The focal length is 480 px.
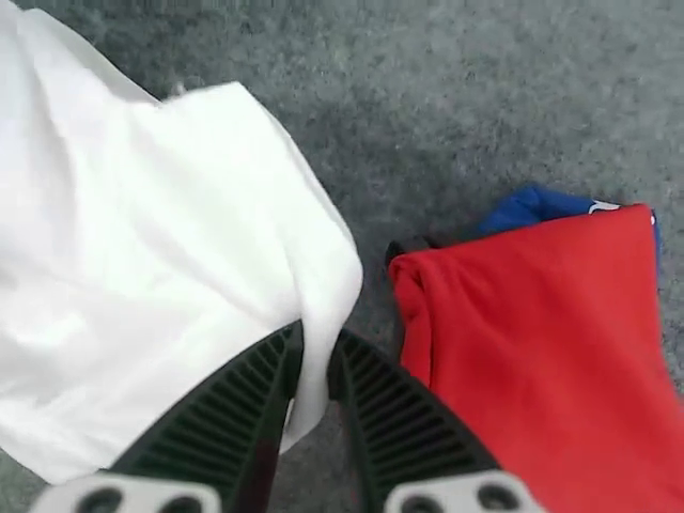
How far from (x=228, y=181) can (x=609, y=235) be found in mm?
174

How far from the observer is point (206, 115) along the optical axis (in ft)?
0.536

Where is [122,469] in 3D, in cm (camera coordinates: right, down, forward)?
(-3.4, 3.5, 7.8)

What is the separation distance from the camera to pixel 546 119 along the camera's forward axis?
28.2 centimetres

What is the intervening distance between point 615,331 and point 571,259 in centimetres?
4.2

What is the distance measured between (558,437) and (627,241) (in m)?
0.096

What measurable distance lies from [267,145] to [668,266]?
0.275 meters

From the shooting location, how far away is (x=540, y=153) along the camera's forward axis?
28.2 cm

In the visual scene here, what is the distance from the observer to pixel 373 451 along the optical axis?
88mm

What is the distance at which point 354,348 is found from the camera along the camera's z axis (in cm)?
12.6

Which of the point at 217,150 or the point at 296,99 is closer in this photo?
the point at 217,150

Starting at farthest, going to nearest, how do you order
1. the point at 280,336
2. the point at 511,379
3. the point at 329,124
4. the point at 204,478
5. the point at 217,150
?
1. the point at 329,124
2. the point at 511,379
3. the point at 217,150
4. the point at 280,336
5. the point at 204,478

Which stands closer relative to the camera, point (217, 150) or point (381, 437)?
point (381, 437)

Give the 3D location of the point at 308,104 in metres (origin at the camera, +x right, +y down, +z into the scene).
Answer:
(-0.016, -0.078, 0.257)

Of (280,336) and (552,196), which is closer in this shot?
(280,336)

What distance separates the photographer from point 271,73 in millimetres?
253

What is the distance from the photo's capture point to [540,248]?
0.212m

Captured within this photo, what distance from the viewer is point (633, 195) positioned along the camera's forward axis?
29.4 cm

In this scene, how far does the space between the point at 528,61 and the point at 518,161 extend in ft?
0.191

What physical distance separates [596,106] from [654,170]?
5.5cm

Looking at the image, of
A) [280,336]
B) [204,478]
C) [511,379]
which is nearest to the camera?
[204,478]

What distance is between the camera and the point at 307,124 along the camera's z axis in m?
0.257

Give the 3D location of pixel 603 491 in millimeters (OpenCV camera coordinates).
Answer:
(126, 113, 230)
